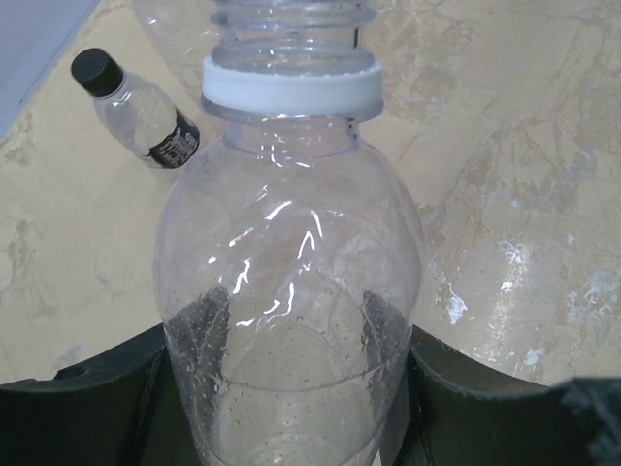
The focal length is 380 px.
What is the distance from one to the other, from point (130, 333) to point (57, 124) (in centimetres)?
28.3

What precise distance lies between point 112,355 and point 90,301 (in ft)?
1.144

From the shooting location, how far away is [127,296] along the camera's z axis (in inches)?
14.69

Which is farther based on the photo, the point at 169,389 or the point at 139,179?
the point at 139,179

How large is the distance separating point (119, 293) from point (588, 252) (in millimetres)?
434

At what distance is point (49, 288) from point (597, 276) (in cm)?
51.8

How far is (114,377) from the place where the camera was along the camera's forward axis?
0.223 feet

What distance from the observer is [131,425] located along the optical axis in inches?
2.69

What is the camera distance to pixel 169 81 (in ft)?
1.469

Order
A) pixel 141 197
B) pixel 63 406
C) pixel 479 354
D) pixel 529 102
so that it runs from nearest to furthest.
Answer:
pixel 63 406, pixel 479 354, pixel 529 102, pixel 141 197

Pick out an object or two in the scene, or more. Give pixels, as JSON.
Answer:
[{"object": "white neck ring", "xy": [293, 92]}]

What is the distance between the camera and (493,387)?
64 mm

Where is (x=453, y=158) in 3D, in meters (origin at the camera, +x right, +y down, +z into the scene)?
(0.132, -0.074, 0.363)

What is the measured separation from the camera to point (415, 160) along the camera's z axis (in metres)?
0.368

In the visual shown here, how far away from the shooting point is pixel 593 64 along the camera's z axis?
0.370m

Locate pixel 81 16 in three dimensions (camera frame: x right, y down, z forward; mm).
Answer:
(-322, -302, 514)

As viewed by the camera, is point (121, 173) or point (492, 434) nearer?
point (492, 434)

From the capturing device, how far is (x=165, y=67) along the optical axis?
0.456 metres
